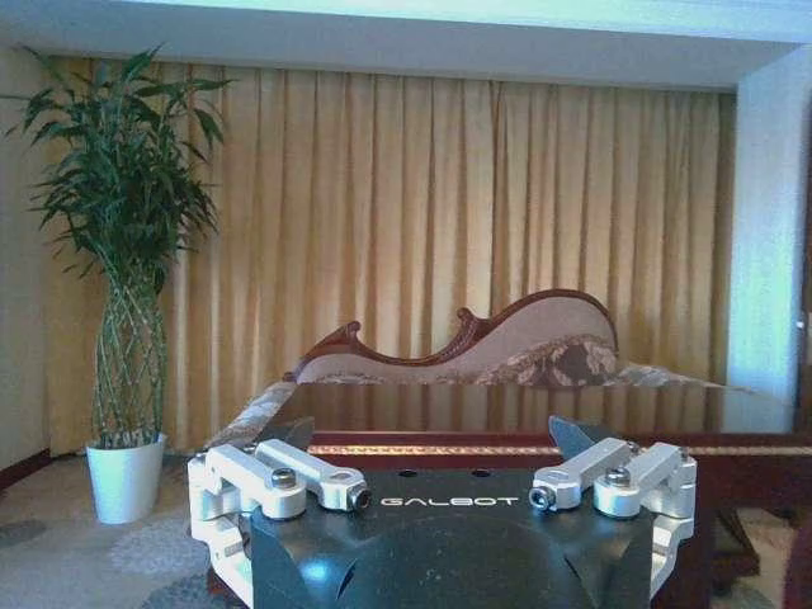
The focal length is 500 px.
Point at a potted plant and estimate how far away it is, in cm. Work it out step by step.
Position in the image: (128, 199)
Endpoints: (92, 481), (125, 61)
Apparent size = √((125 - 92)² + (481 - 61)²) = 421 px
Real size ≈ 184.0 cm
Distance = focal length · real size / apparent size = 500 · 184.0 / 421 = 218.5 cm
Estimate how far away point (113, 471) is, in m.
2.19
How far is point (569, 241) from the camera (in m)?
3.17
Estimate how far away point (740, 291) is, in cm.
271.8
